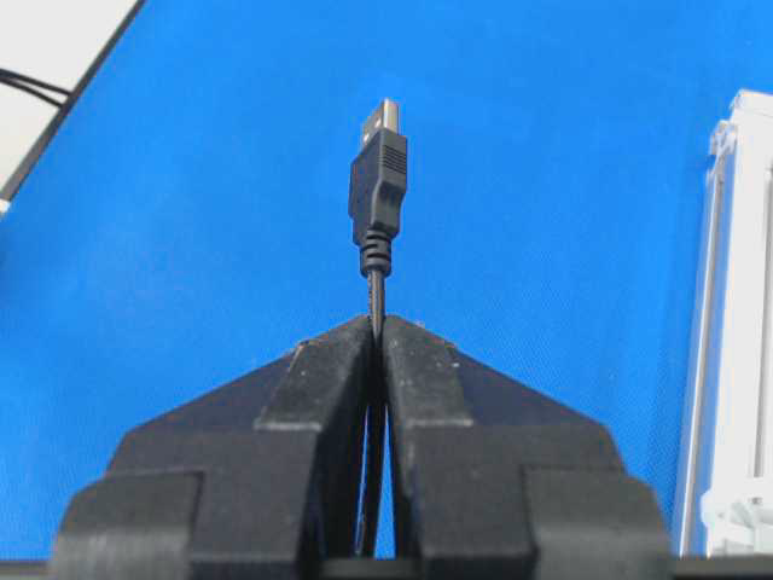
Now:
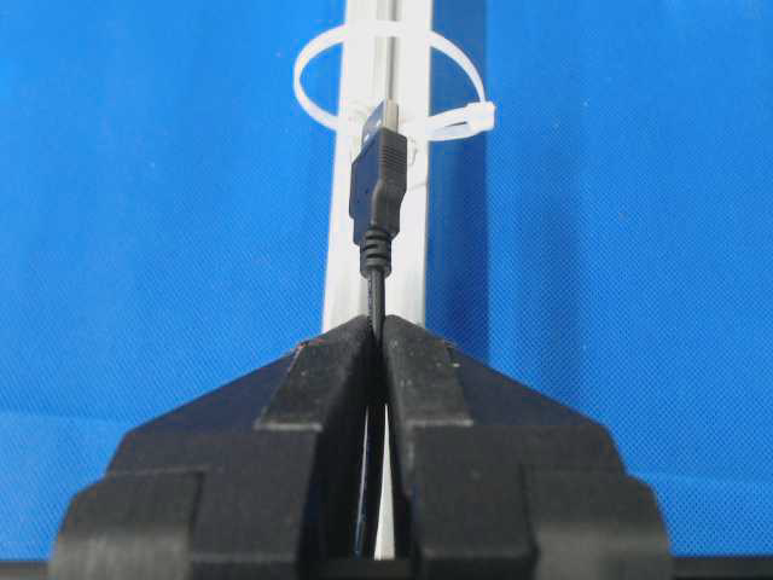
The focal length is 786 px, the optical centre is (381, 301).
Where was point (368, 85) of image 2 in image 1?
[748, 446]
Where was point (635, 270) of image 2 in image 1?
out of view
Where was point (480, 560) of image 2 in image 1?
on the gripper
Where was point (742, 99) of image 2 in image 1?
out of view
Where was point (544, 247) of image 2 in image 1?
out of view
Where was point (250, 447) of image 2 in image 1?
on the gripper
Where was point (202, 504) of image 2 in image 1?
on the gripper
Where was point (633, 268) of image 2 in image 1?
out of view
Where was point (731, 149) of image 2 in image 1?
out of view
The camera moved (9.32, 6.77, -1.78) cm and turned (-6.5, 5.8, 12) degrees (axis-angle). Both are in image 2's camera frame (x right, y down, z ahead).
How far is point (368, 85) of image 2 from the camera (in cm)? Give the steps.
Same point in image 1: (748, 446)
Lens distortion: small
Corrected for the turn = (748, 446) rotated by (6.5, -5.8, -12) degrees = (665, 285)
Parallax in x = 665 - 368 = 297 px
Pixels from centre = 665 - 381 = 284 px
Depth = (focal length · move right - pixels from centre · move ahead) / parallax = (786 · 9.32 - 284 · (-1.78)) / 297 = (7325.52 - (-505.52)) / 297 = 7831.04 / 297 = 26.4 cm
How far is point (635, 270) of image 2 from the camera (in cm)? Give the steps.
Same point in image 1: out of view, so can't triangulate
Depth by eye ≈ 26.5 cm
